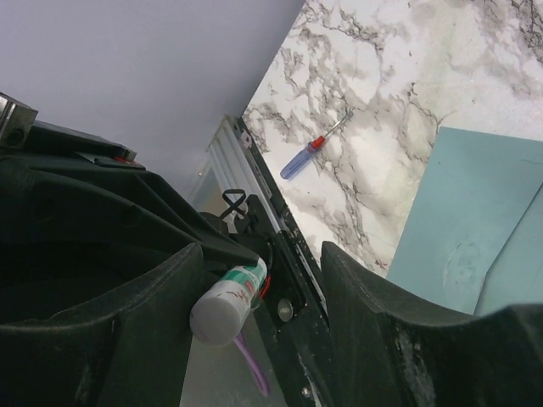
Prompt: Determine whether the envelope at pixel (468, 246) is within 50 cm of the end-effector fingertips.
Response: Yes

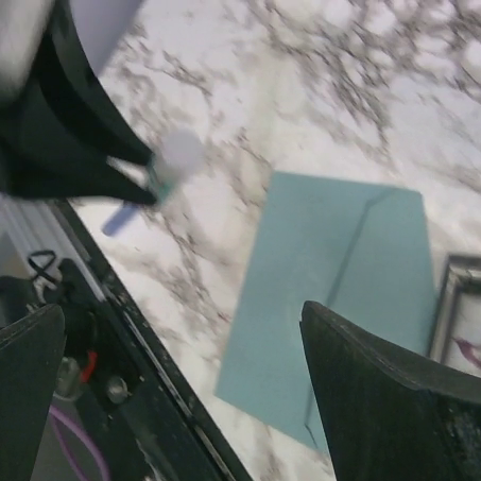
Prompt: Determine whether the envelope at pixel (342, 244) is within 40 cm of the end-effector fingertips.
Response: Yes

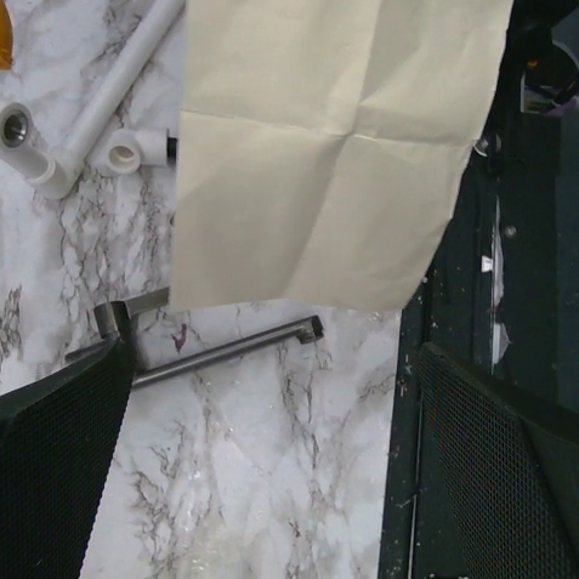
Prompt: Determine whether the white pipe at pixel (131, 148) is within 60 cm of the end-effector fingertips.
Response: Yes

